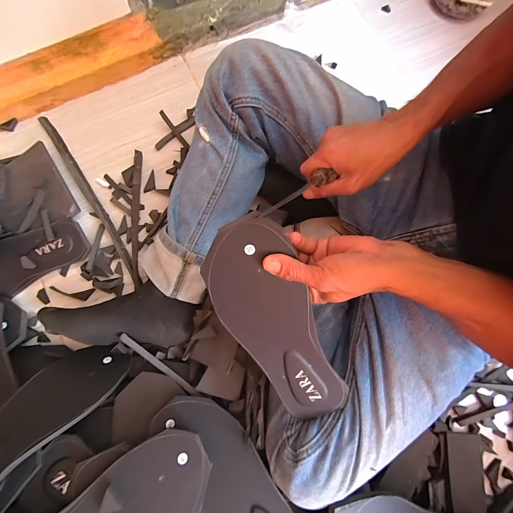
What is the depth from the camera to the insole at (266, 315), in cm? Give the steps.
Opposite edges: (236, 220), (312, 417)
Real span across the view ≈ 23.2 cm
Span in the image = sqrt((312 - 236)^2 + (417 - 220)^2) = 211 px
Focal length ≈ 270 px
Depth = focal length * real span / span in the image = 270 * 23.2 / 211 = 29.7 cm
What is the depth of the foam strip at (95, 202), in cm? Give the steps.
Opposite edges: (43, 116), (140, 283)
Real span across the view ≈ 34.5 cm
Span in the image = sqrt((140 - 43)^2 + (283 - 116)^2) = 193 px
Depth = focal length * real span / span in the image = 270 * 34.5 / 193 = 48.3 cm
